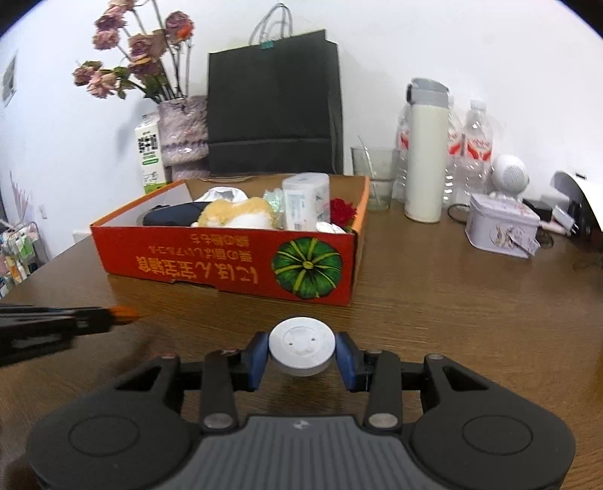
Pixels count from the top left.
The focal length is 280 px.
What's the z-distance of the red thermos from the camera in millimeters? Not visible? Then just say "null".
null
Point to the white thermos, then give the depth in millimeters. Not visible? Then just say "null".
(426,150), 363 mm
